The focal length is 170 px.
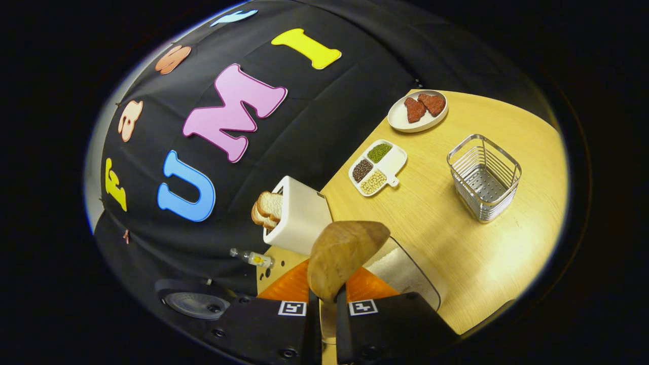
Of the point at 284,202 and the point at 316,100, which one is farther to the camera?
the point at 316,100

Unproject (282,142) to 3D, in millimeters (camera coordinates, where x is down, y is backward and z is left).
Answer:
(-188, -567, 157)

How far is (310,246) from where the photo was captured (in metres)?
0.390

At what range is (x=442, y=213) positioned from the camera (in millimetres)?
235

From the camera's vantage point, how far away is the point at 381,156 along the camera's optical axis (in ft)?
1.385

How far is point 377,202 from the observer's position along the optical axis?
1.236 feet

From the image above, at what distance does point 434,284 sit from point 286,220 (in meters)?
0.321

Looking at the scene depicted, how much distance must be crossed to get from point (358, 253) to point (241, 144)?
0.584 m

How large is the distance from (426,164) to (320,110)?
44.0cm

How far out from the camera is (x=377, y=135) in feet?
1.685

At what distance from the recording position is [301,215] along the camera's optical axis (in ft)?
1.179

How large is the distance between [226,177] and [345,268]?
2.028 ft

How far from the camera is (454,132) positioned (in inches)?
10.72

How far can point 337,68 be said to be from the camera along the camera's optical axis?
0.488 m

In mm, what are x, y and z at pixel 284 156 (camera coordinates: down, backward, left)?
(-129, -594, 153)

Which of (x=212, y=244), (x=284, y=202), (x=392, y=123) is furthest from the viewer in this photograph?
(x=212, y=244)

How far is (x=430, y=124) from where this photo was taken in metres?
0.324

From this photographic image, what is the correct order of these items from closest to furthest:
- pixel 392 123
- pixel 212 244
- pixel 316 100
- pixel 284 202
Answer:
1. pixel 284 202
2. pixel 392 123
3. pixel 316 100
4. pixel 212 244

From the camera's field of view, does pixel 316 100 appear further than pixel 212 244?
No

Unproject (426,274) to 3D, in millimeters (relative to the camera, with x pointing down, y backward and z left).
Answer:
(168, -194, -172)

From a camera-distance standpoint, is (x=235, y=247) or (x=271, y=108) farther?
(x=235, y=247)

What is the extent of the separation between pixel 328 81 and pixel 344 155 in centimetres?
35.9

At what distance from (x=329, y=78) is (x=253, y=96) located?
0.299 meters
